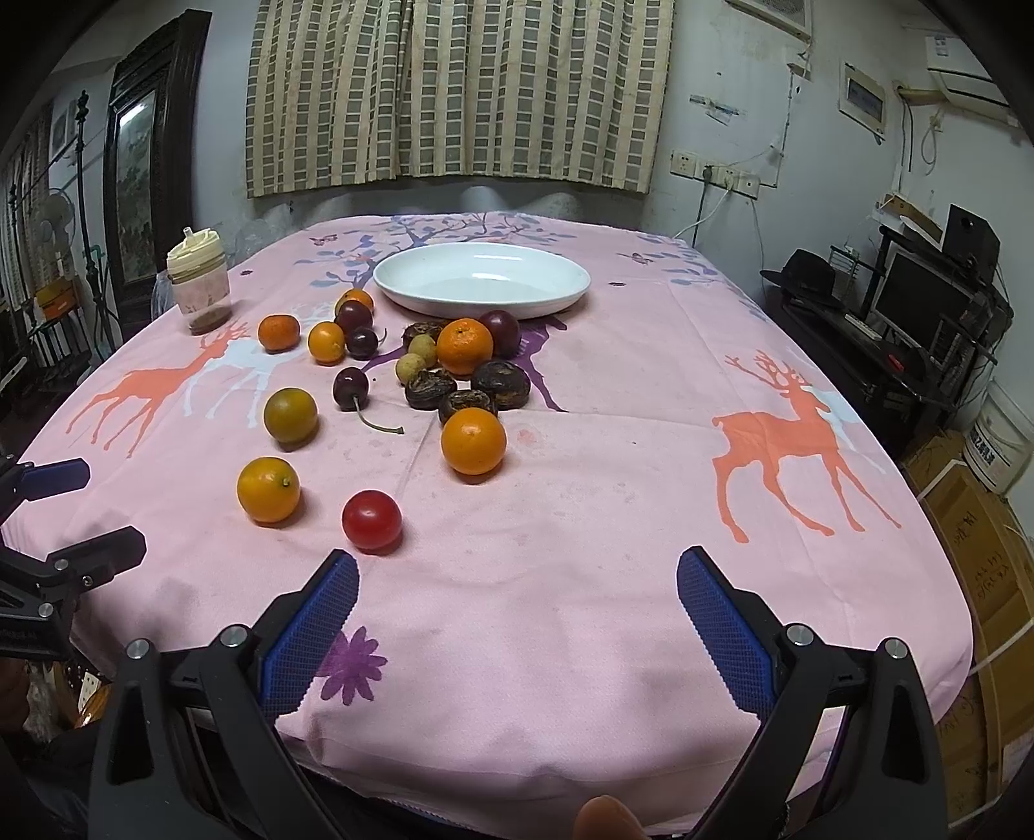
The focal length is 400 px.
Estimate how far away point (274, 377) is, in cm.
29.8
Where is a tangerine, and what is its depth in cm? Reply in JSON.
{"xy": [473, 441], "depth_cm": 21.3}
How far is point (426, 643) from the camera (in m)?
0.14
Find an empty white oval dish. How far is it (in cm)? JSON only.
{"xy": [481, 278], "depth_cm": 48.9}
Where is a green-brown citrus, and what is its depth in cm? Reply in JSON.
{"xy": [291, 415], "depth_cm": 22.3}
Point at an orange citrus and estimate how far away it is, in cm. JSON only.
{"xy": [268, 488], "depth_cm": 17.3}
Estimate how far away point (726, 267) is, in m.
1.20
